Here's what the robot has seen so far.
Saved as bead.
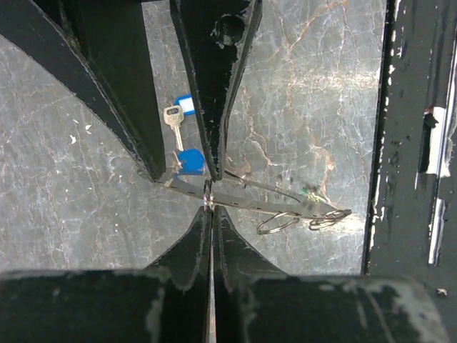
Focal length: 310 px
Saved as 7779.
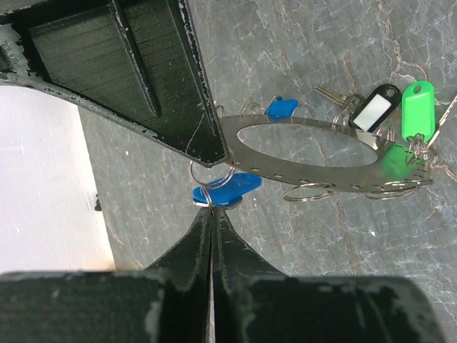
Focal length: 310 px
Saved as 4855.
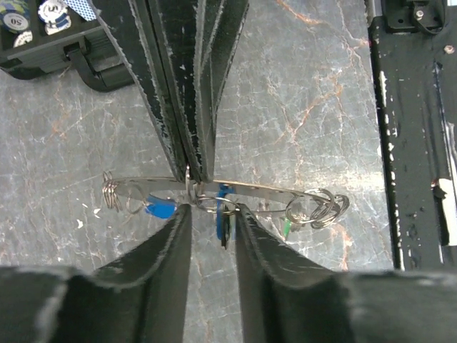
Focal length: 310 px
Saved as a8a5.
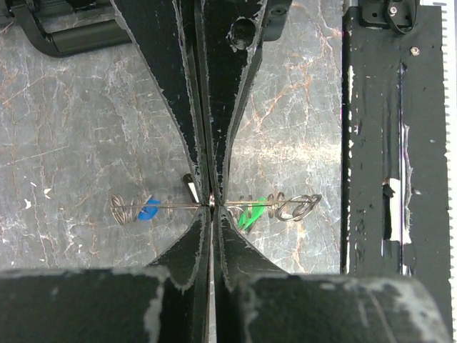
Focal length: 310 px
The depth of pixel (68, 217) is 33.3 centimetres.
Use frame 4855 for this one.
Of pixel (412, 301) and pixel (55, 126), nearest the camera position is pixel (412, 301).
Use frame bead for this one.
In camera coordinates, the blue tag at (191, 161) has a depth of 35.9 centimetres.
